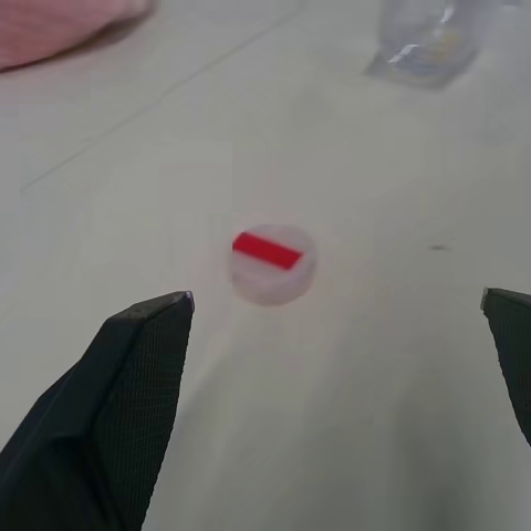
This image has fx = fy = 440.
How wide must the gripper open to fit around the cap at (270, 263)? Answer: Around 3.5cm.
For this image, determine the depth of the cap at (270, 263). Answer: Around 17.2cm.
